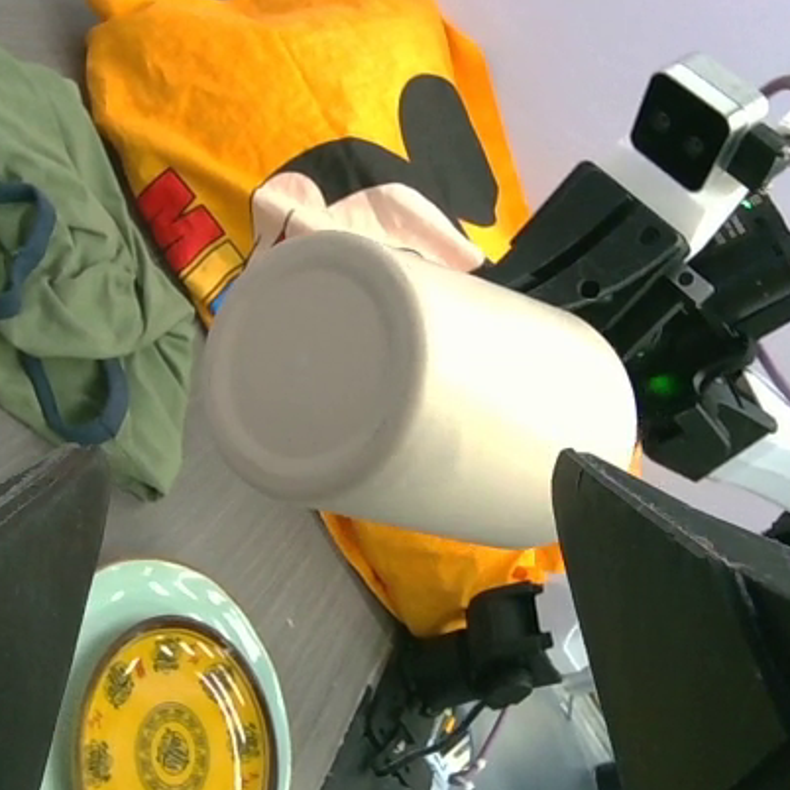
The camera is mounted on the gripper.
Taking max over x of the image's centre point and the plate at (171,739), which would be picked, the centre or the object?
the centre

If the frame stays fixed, which way must the picture move to put the plate at (171,739) in the centre, left or right?
right

